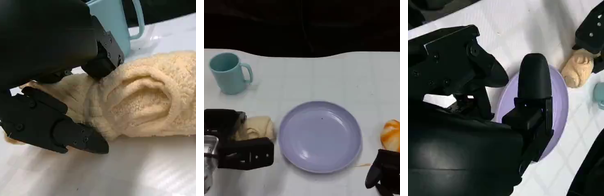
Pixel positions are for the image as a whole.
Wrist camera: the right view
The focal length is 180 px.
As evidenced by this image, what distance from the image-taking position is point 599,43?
10.43 inches

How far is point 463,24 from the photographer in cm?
26.5

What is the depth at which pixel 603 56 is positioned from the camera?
35.2 cm

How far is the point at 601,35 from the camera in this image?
26.5cm

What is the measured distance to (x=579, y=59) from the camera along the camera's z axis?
1.193 feet

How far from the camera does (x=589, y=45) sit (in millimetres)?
270

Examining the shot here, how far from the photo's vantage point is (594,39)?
268mm
